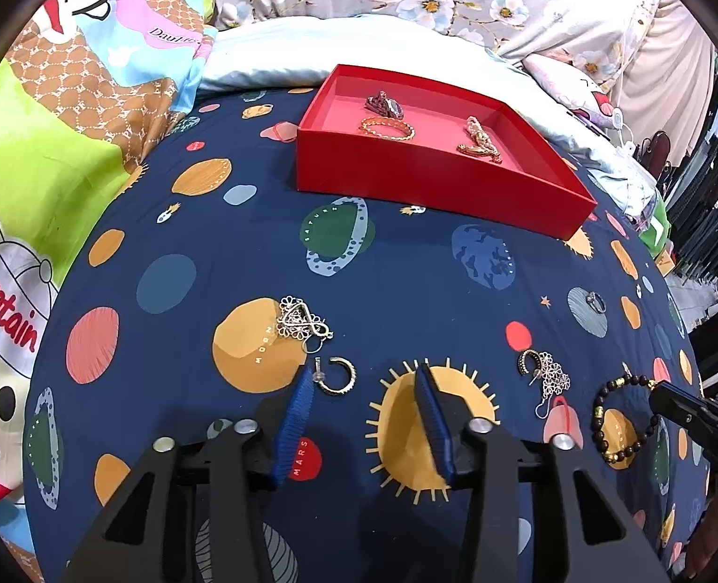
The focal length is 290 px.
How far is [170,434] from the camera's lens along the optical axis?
97mm

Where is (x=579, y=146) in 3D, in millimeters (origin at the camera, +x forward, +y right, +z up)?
(405, 449, 299)

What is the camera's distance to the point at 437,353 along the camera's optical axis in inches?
5.50

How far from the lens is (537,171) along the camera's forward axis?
252mm

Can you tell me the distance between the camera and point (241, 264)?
15.3cm

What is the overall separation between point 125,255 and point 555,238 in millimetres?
339

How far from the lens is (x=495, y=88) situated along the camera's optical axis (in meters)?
0.438

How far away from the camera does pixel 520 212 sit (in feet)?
0.634

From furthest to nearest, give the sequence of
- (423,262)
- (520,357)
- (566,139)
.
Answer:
(566,139), (423,262), (520,357)

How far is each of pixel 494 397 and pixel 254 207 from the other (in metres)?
0.186

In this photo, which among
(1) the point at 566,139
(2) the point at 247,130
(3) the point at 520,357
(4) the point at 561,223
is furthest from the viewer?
(1) the point at 566,139

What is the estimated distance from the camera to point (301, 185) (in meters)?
0.187

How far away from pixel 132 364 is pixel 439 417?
0.471ft

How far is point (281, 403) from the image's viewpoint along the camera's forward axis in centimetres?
8.8

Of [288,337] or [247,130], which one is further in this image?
[247,130]

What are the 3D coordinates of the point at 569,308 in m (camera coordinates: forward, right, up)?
(0.172, 0.155, -0.012)

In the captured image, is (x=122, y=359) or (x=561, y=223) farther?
(x=561, y=223)

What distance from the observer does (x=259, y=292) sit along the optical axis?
14.5 centimetres

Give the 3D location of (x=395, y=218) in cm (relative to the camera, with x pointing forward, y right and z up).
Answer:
(19.0, 2.5, 4.9)

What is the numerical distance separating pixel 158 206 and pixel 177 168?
5.5cm

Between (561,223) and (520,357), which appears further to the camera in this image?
(561,223)

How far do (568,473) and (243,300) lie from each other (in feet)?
0.500

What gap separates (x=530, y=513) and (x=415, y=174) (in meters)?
0.211
